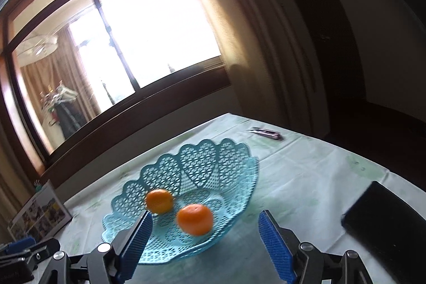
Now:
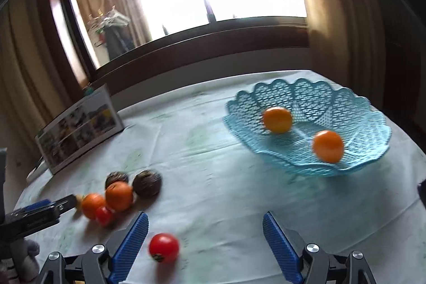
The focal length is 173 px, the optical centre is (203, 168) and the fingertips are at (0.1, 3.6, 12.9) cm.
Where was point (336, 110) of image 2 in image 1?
[222, 166]
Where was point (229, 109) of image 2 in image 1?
[115, 205]
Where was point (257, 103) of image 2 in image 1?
[145, 187]
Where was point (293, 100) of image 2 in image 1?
[181, 170]
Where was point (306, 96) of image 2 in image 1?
[192, 161]
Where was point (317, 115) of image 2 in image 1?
[205, 178]
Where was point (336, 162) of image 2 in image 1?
[207, 232]
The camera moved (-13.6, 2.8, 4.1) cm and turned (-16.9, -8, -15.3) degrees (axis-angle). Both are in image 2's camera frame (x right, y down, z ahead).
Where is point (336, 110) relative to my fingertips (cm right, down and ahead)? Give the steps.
In image 1: (222, 166)
Lens distortion: too large to triangulate
Estimated depth ≈ 19.8 cm
Right of the camera ≈ 20.8 cm
Down from the camera ≈ -9.1 cm
Offset = (right, down, depth) - fingertips = (20.8, -9.1, 19.8) - (0.1, 3.6, 12.9) = (20.7, -12.7, 6.9) cm
Between the fingers? no
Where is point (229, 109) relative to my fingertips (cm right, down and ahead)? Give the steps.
In image 1: (115, 205)
Lens distortion: too large to triangulate
Estimated depth ≈ 21.3 cm
Right of the camera ≈ 3.4 cm
Down from the camera ≈ -7.7 cm
Offset = (right, down, depth) - fingertips = (3.4, -7.7, 21.3) - (0.1, 3.6, 12.9) = (3.3, -11.3, 8.4) cm
Between the fingers? no
